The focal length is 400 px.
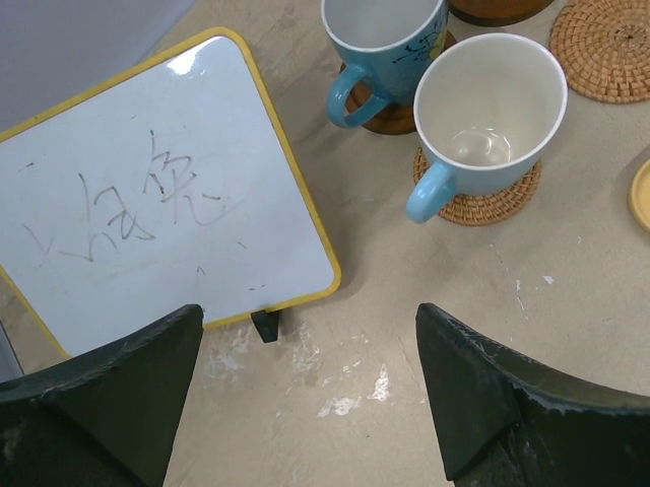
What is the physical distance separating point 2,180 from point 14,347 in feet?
0.817

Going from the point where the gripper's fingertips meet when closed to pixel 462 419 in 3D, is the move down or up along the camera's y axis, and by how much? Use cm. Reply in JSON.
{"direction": "down", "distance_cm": 2.0}

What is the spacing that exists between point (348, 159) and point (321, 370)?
0.628 ft

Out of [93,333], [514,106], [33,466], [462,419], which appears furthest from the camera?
[93,333]

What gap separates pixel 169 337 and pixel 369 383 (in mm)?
245

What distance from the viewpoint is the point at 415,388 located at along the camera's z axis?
1.045 feet

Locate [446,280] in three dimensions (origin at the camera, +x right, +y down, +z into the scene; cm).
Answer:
(9.5, 2.7, 32.3)

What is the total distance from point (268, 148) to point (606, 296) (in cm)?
27.0

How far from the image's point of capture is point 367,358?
334 mm

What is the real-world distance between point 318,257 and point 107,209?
17.7 cm

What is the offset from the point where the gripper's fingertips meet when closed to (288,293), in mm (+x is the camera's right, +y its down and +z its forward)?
(-26, 14, 183)

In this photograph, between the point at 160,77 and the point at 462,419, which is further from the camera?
the point at 160,77

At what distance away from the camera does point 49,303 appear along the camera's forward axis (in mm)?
366

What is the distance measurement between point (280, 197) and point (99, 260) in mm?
176

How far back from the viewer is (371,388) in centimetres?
32.9

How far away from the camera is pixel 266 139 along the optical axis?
28.3 centimetres

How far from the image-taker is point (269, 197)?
0.984 feet

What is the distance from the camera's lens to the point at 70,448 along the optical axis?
72mm

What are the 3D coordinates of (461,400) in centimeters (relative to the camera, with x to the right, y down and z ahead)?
(3.4, 4.0, 10.1)

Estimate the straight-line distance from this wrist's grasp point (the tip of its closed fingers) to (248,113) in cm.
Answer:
18.2

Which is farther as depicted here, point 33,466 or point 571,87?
point 571,87

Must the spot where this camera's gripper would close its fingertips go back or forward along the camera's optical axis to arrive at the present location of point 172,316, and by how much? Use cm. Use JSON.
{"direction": "back", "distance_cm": 2.2}

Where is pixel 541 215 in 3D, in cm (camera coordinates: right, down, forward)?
(16.6, -2.5, 30.8)

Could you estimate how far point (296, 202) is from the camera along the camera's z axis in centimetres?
29.9

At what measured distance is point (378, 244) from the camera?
0.345 meters

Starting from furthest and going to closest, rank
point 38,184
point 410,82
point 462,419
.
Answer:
1. point 38,184
2. point 410,82
3. point 462,419

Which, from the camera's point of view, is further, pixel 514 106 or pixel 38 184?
pixel 38 184
